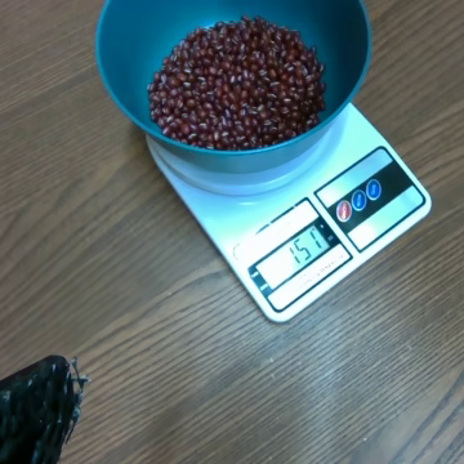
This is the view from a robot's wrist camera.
Input: From fingertips to the blue bowl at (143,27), what's the distance? (in meters)
Output: 0.276 m
Input: For the next grasp on the scale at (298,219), shift left or shift right?
Output: right
Input: Looking down the gripper's axis, how far ahead of the tips is the scale? (in meters)
Output: 0.206 m
